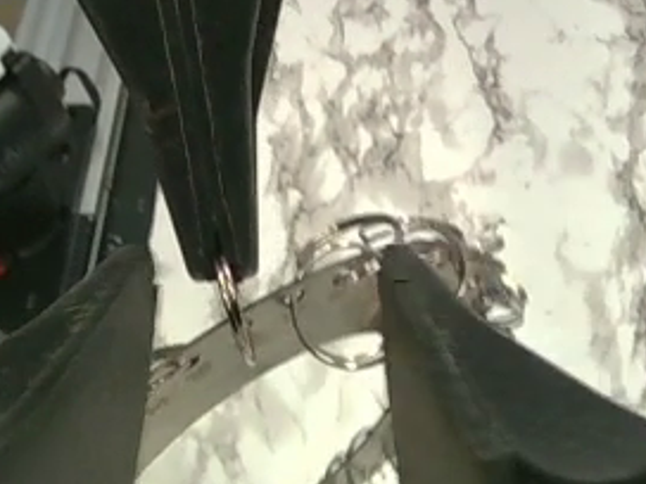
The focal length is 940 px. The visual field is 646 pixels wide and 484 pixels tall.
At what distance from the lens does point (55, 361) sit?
0.097m

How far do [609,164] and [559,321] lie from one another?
4.78 inches

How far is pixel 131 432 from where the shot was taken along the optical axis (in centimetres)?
11.9

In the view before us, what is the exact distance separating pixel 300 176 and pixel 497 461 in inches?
21.60

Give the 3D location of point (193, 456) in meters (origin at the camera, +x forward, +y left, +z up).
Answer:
(0.516, 0.070, -0.115)

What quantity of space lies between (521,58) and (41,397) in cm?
61.3

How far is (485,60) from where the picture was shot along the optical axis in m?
0.660

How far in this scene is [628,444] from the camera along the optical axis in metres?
0.073

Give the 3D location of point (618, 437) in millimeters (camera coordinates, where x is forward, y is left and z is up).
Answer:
(75, -23, -15)

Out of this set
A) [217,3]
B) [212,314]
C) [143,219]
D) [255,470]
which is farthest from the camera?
[143,219]

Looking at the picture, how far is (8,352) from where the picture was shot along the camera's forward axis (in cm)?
10.1

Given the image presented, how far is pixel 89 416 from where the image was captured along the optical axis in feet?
0.324

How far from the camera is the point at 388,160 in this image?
0.617 m

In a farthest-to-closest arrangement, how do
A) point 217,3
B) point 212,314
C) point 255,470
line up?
1. point 212,314
2. point 255,470
3. point 217,3

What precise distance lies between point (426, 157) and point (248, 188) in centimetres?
47.6

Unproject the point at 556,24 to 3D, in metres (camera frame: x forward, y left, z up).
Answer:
(0.676, -0.172, 0.160)

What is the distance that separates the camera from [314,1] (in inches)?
27.63

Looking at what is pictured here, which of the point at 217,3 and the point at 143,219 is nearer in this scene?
the point at 217,3

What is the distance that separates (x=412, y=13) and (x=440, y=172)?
15.0 cm

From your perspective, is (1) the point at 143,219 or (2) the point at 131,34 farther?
(1) the point at 143,219

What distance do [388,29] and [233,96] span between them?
56.3 centimetres

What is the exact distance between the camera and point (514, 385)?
91mm
